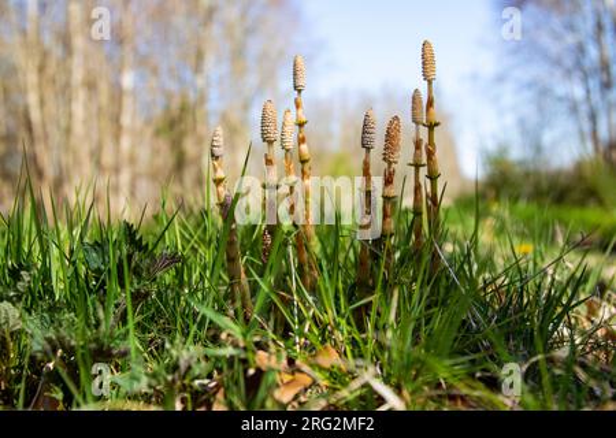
(1) I'd like the real length of the segmented stem at [233, 238], please. Measure in millimetres.
Solution: 150
(2) From where this photo was taken, how far away is the segmented stem at [233, 238] (millimetres)?
Solution: 704
